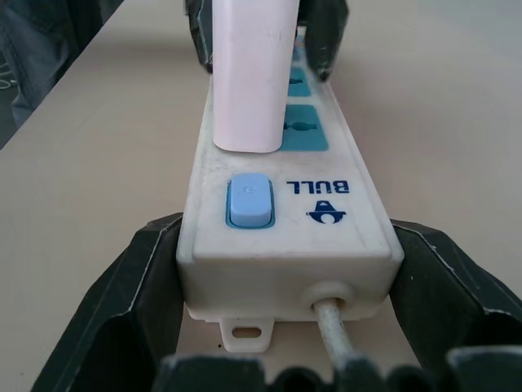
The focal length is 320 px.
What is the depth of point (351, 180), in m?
0.096
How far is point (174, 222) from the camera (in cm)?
8.6
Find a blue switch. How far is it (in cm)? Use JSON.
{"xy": [250, 207], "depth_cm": 8.2}
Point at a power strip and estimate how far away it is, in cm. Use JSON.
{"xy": [321, 241], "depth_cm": 7.9}
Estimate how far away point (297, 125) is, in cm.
11.8
